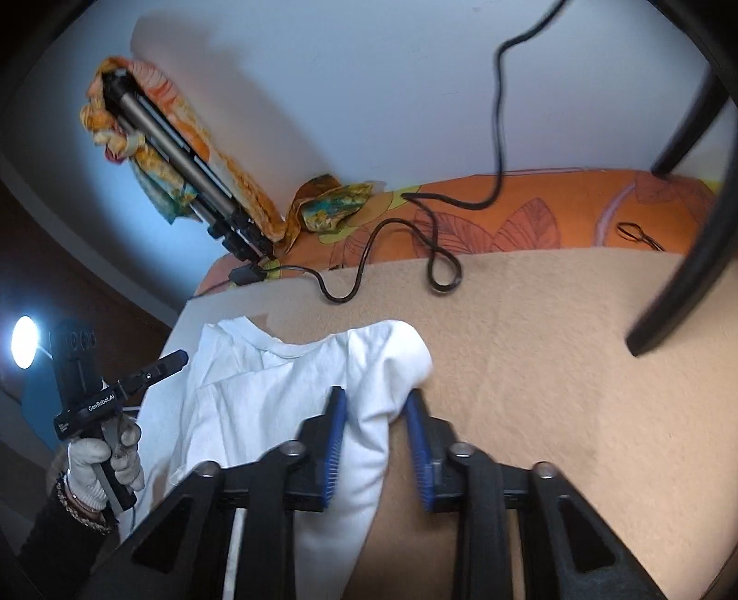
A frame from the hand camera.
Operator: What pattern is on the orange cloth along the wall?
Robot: It has a print of large leaves with dark outlines and veins.
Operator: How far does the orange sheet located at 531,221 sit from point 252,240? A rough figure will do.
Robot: 10 in
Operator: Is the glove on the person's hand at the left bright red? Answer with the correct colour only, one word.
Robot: White
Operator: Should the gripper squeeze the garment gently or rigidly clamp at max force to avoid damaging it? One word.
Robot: Gently
